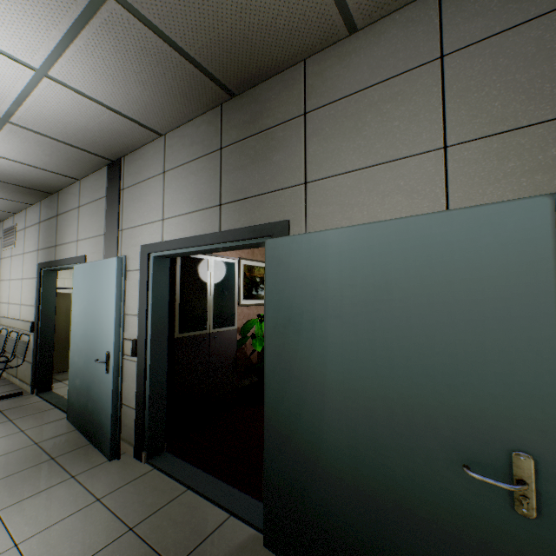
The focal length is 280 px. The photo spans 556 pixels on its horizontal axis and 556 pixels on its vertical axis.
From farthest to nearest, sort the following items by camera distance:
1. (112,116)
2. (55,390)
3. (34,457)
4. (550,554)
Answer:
(55,390) > (34,457) > (112,116) > (550,554)

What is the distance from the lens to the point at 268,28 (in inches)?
66.6

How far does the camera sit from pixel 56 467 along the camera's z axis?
8.78 feet

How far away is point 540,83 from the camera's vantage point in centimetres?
123

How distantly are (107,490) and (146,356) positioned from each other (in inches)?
44.0

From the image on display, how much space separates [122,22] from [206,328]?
3.00 metres

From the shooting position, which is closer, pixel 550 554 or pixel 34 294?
pixel 550 554

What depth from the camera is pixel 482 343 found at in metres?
1.14

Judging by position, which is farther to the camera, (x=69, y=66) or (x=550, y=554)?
(x=69, y=66)

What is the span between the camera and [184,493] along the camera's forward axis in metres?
2.33

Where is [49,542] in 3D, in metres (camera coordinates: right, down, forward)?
(-1.54, 1.78, 1.87)

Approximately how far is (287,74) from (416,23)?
0.84 metres

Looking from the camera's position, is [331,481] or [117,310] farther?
[117,310]

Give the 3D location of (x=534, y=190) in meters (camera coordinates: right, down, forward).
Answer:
(1.13, -0.39, 1.23)

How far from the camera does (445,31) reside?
1456 mm

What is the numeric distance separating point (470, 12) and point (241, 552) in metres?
3.36

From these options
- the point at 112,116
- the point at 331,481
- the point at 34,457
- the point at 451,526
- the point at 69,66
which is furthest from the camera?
the point at 34,457

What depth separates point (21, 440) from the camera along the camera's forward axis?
124 inches

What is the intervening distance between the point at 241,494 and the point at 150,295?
6.48 feet

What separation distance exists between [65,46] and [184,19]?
87 cm

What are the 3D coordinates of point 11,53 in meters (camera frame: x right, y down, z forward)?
(-1.79, -1.51, 1.87)

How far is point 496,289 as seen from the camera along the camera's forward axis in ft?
3.68

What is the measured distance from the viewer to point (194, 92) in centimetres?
223
